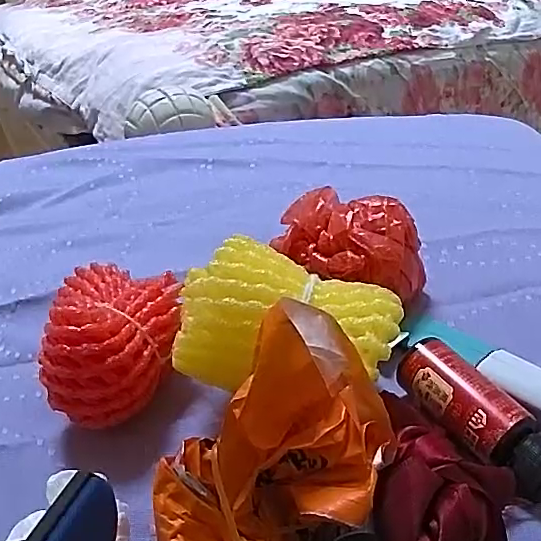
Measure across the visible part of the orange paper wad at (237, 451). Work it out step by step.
Actual size ≈ 7.1 cm
Edge pixels: (153, 492), (374, 387)
Size in the image = √((374 − 153)² + (492 − 387)²) = 245 px
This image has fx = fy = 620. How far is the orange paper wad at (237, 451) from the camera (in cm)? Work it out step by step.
Distance from the camera = focal length × actual size / size in the image = 620 × 7.1 / 245 = 18.0 cm
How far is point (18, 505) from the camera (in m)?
0.190
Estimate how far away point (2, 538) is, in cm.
17.8
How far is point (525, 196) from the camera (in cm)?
36.3
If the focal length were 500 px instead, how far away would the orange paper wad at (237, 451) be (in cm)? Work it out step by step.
Distance from the camera = focal length × actual size / size in the image = 500 × 7.1 / 245 = 14.5 cm
